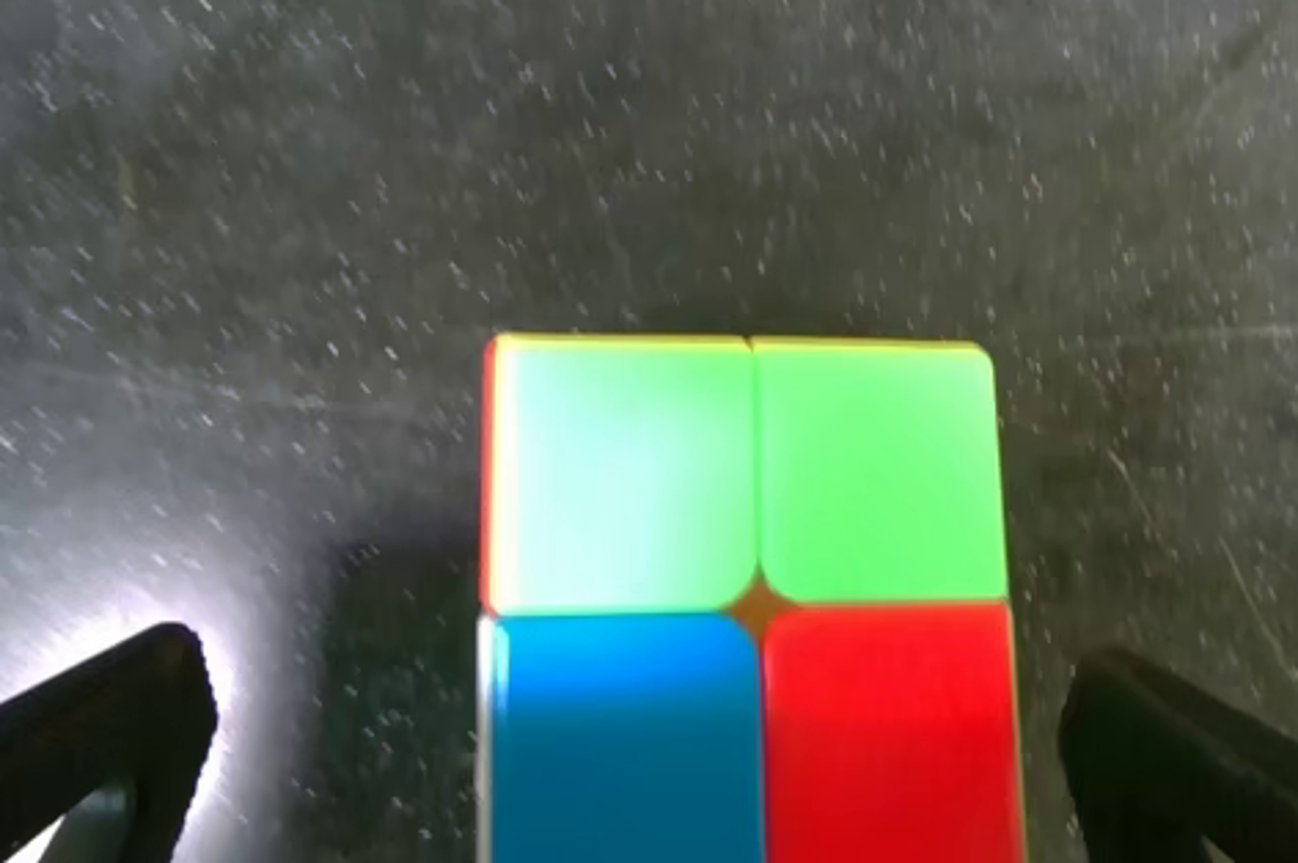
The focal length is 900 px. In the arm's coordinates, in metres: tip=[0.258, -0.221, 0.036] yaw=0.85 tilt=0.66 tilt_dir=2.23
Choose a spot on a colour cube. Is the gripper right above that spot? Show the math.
Colour cube: at (743, 603)
Spot straight below the gripper: (641, 653)
Gap right in the picture ≈ 0.006 m
Gap up in the picture ≈ 0.007 m
Picture right, in the arm's axes = (cos(yaw), sin(yaw)) = (cos(0.85), sin(0.85)) = (0.660, 0.751)
Picture up, in the arm's axes = (-sin(yaw), cos(yaw)) = (-0.751, 0.660)
Move = gap right * picture right + gap up * picture up = 0.006 * (0.660, 0.751) + 0.007 * (-0.751, 0.660) = (-0.001, 0.009) m
New position = tip + move = (0.258, -0.221) + (-0.001, 0.009) = (0.257, -0.212) m
Distance to move = sqrt((-0.001)^2 + 0.009^2) = 0.009 m
Lined up (within 0.02 m)? 0.009 < 0.02, so yes
